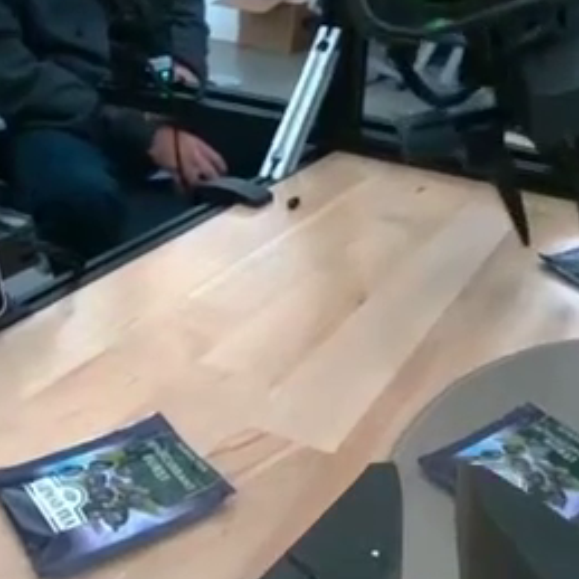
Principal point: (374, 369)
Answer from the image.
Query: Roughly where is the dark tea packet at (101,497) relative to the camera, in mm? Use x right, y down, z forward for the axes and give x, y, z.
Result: (-100, 48, 273)
